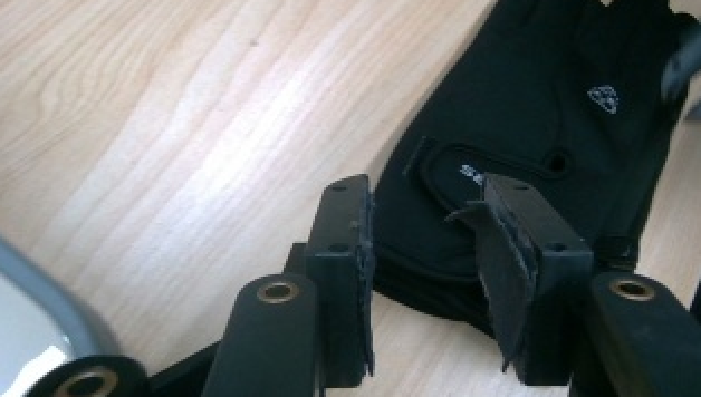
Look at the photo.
Q: Where along the depth axis is the glove at [543, 101], counting from the camera? Answer in a sentence.
A: The distance between the lens and the glove at [543, 101] is 221 mm.
Q: Where along the depth axis is pixel [530, 335], counting from the camera? Answer in a sentence.
A: The distance between the lens and pixel [530, 335] is 80 mm.
Q: Where along the depth axis is pixel [309, 12], counting from the camera? Answer in a sentence.
A: The distance between the lens and pixel [309, 12] is 255 mm.
